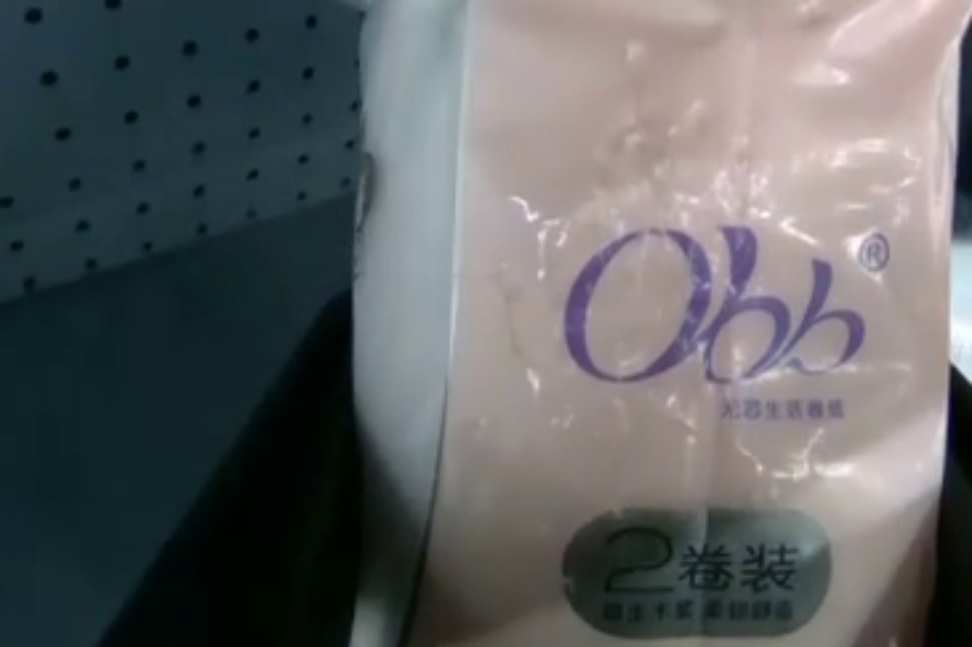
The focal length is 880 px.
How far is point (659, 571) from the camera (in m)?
0.09
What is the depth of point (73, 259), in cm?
37.6
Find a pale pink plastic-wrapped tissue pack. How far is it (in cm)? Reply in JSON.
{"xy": [664, 30], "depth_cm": 8.4}
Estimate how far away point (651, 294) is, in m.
0.09
